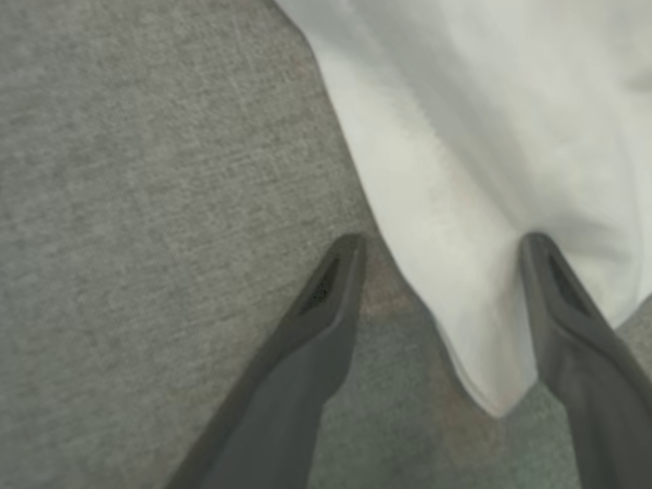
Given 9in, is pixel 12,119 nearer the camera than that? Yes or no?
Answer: yes
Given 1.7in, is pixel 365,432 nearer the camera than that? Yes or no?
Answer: no
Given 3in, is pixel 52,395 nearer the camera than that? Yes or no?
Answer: no
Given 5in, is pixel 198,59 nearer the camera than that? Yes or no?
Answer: yes
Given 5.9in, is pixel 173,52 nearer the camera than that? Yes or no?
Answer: yes
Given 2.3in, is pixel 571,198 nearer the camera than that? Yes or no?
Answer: no
